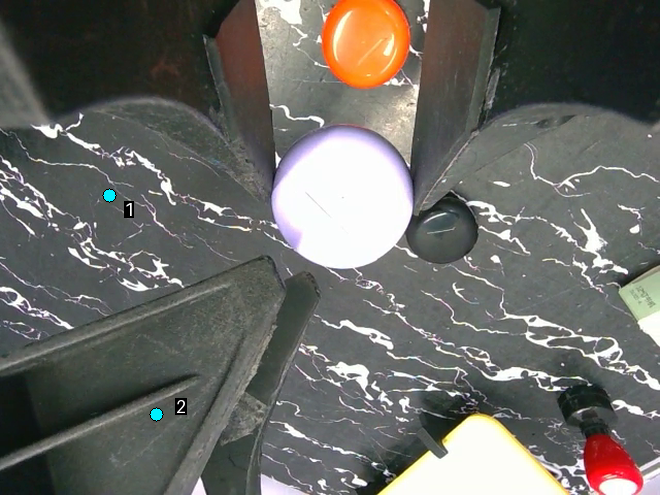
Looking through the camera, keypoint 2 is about 104 mm away.
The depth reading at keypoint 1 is 327 mm.
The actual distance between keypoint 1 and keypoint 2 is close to 276 mm.
